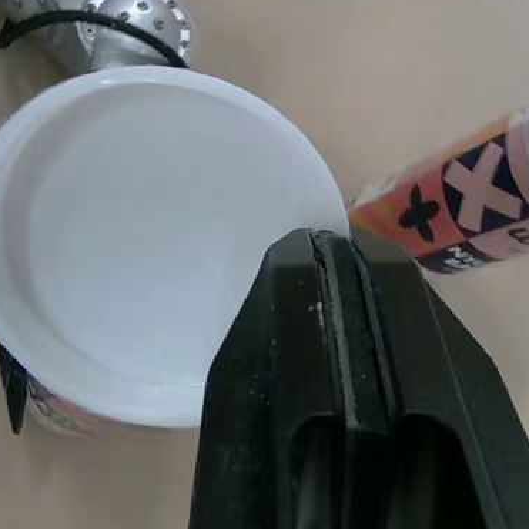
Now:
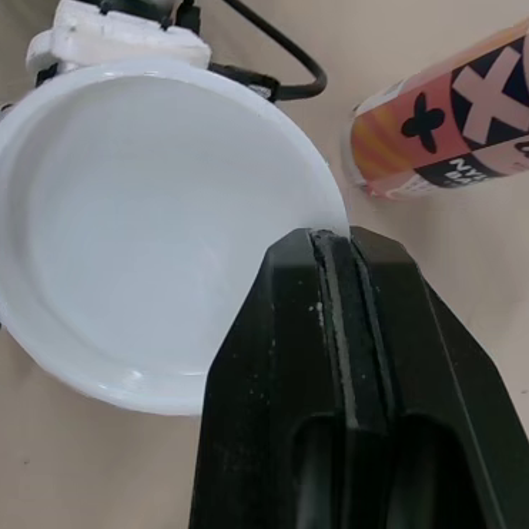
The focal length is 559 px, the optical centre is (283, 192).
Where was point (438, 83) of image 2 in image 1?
[430, 176]
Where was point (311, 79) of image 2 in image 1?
hidden
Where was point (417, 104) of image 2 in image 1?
[412, 197]
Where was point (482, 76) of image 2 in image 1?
[470, 169]
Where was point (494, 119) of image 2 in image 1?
[485, 208]
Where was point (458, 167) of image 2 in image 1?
[456, 254]
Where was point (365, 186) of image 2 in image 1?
hidden
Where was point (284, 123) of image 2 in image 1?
moved
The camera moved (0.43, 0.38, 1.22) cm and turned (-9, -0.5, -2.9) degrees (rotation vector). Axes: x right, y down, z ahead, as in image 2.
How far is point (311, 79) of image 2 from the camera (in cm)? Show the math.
Match in image 1: hidden, so can't triangulate
Depth by eye ≈ 32.1 cm
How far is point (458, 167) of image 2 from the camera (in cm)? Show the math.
Match in image 1: (456, 254)
Lens distortion: small
With the camera's turn undone = (456, 254) rotated by (9, 0.5, 2.9) degrees = (459, 175)
Shift in y = 175 - 167 = 8 px, too small to triangulate
Depth by eye ≈ 26.3 cm
